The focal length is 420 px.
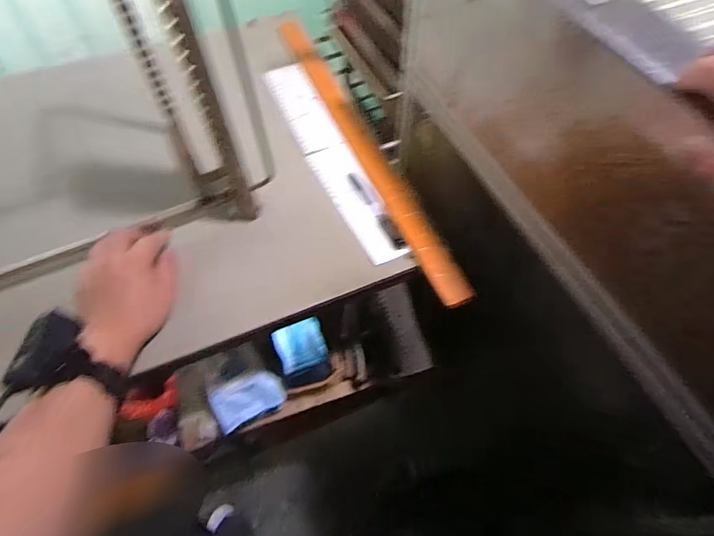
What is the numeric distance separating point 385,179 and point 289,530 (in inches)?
34.22

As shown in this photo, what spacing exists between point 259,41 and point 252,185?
1.261 ft

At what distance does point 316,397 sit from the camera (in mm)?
644

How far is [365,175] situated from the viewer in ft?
1.83

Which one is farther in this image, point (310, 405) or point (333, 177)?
point (310, 405)

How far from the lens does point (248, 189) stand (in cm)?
49.8

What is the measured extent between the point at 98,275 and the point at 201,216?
5.57 inches

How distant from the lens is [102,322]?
38.6 centimetres

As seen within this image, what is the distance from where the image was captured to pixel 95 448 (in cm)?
37.2

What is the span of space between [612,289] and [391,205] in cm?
25.6

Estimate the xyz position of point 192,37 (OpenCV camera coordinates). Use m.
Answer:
(-0.140, -0.197, 0.363)

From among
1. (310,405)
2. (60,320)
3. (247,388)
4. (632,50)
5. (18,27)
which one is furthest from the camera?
(18,27)

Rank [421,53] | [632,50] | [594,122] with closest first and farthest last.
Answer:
1. [632,50]
2. [594,122]
3. [421,53]

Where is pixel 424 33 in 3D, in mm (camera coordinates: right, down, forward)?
(79, -275, 498)

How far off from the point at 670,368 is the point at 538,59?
0.27 m

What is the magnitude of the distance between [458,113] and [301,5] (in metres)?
1.09

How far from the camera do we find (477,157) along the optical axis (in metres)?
0.49

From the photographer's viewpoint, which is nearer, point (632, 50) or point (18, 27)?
point (632, 50)

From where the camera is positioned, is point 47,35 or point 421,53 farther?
point 47,35

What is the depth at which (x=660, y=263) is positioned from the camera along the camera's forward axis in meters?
0.32

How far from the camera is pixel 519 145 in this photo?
410mm

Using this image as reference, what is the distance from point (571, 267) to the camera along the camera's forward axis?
40.1 cm

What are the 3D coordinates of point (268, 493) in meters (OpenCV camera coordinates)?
(-0.213, 0.544, 1.025)
